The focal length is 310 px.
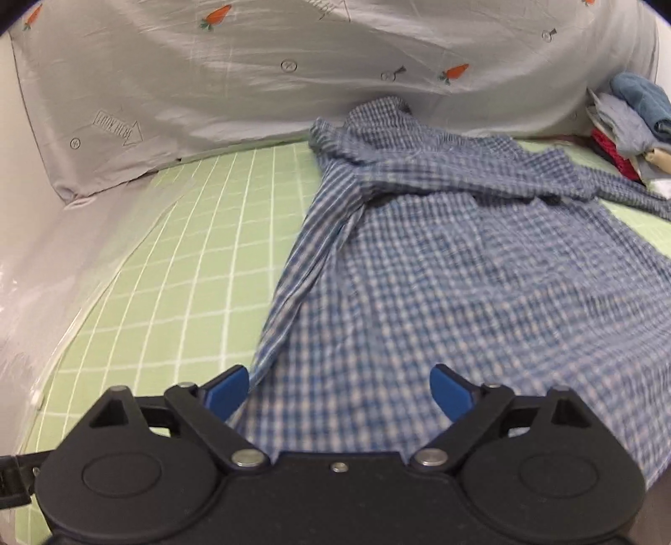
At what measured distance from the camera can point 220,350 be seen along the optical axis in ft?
0.741

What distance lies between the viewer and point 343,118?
0.558 metres

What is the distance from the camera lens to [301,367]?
211 mm

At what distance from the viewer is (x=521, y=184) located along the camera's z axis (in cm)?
35.4

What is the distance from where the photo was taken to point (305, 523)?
0.130ft

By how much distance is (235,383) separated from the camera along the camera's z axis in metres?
0.117

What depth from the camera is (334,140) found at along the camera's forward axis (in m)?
0.393

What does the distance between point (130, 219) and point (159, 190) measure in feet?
0.321

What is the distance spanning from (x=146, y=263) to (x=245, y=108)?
38.6 centimetres

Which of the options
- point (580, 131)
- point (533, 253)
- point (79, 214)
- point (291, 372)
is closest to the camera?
point (291, 372)

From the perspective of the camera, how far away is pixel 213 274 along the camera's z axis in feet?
0.946

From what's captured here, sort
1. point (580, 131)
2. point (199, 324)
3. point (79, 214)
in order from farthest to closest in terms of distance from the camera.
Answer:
1. point (580, 131)
2. point (79, 214)
3. point (199, 324)

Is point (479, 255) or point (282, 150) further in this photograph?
point (282, 150)

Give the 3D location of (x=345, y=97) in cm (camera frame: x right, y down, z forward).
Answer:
(0.4, -38.0, 52.6)

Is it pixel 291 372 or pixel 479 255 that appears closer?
pixel 291 372

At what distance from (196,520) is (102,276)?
14.95 inches

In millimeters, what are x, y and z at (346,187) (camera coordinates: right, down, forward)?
(2, -114, 326)

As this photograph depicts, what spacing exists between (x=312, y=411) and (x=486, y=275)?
19.2 cm

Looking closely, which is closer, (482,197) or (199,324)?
(199,324)

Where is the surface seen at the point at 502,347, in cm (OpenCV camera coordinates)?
(11.8, 4.1, 21.0)

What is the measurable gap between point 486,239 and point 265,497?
1.045 feet

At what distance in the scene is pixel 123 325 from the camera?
245 mm

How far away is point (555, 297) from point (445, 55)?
1.704ft
